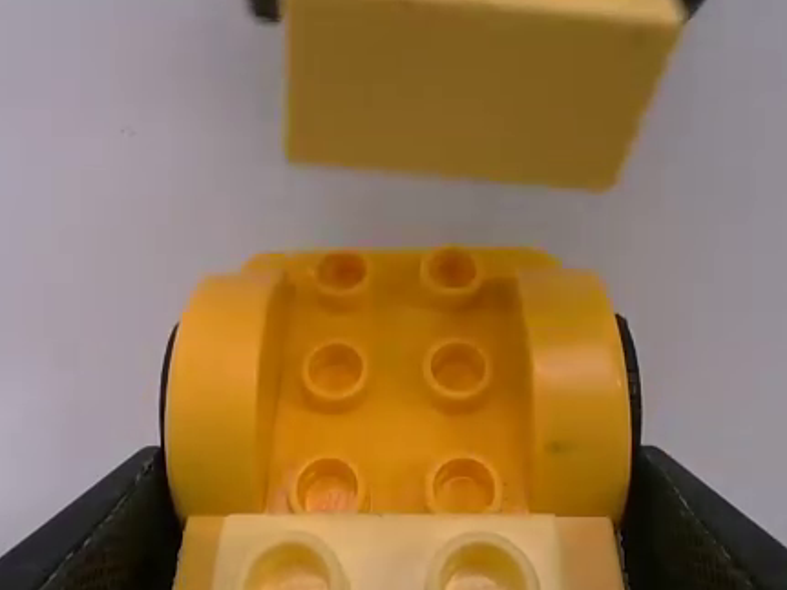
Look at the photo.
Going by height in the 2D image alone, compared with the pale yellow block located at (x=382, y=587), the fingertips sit higher.
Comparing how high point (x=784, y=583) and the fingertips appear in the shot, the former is lower.
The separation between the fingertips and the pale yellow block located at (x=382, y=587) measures 3cm.
